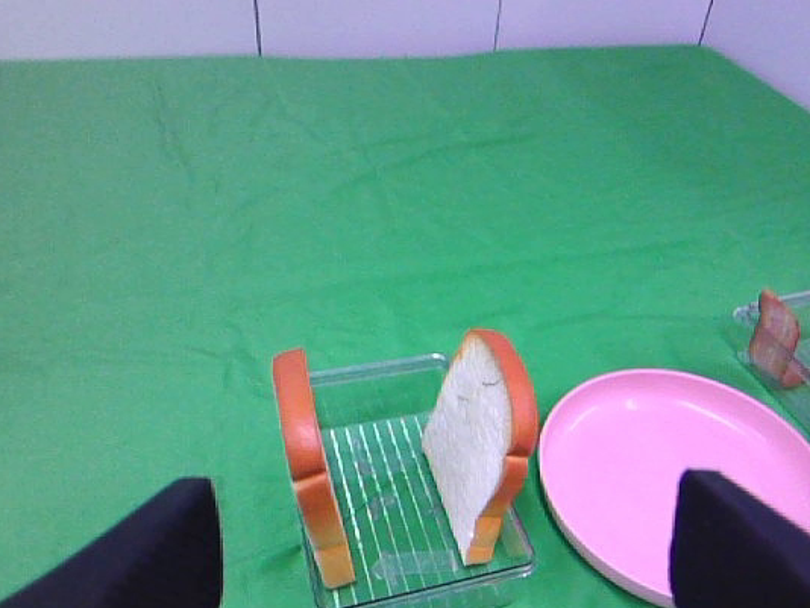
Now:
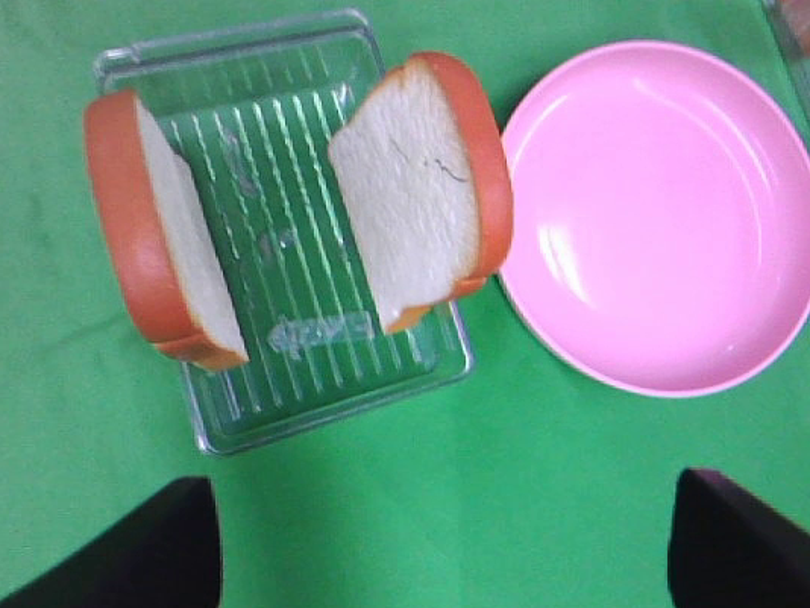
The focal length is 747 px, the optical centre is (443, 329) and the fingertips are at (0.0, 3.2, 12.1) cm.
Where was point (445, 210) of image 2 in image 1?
[491, 412]
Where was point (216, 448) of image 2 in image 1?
out of view
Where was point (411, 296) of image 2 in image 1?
[479, 502]
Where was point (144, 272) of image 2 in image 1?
[302, 435]
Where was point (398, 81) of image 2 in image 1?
[459, 356]
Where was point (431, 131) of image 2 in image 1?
[478, 368]
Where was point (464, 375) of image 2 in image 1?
[528, 569]
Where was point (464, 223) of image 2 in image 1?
[503, 410]
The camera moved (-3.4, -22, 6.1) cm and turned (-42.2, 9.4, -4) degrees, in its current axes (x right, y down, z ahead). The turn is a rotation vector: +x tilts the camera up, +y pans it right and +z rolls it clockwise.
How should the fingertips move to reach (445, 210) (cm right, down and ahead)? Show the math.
Match in image 1: (491, 412)
Lens distortion: small
Without the rotation = (491, 412) rotated by (42.2, -9.4, 4) degrees = (375, -214)
Parallax in y = -214 − 210 = -424 px
Pixels from centre = -214 − 329 = -543 px
Depth = (focal length × move down − pixels from centre × move ahead) ÷ parallax = (747 × (-22) − (-543) × 6.1) ÷ (-424) = (-16434 − (-3312.3)) ÷ (-424) = -13121.7 ÷ (-424) = 30.9 cm
Right of the camera = (x − centre x) × depth ÷ focal length = (445 − 443) × 30.9 ÷ 747 = 0.1 cm
Down from the camera = (y − centre y) × depth ÷ focal length = (210 − 329) × 30.9 ÷ 747 = -4.9 cm
Offset = (right, down, depth) − fingertips = (0.1, -4.9, 30.9) − (0.0, 3.2, 12.1) = (0.1, -8.1, 18.8) cm
Between the fingers? no
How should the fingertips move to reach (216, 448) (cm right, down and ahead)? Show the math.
Match in image 1: out of view, so can't triangulate
Estimated depth ≈ 33.9 cm
Right of the camera = (x − centre x) × depth ÷ focal length = (216 − 443) × 33.9 ÷ 747 = -10.3 cm
Down from the camera = (y − centre y) × depth ÷ focal length = (448 − 329) × 33.9 ÷ 747 = 5.4 cm
Offset = (right, down, depth) − fingertips = (-10.3, 5.4, 33.9) − (0.0, 3.2, 12.1) = (-10.3, 2.2, 21.8) cm
Between the fingers? no
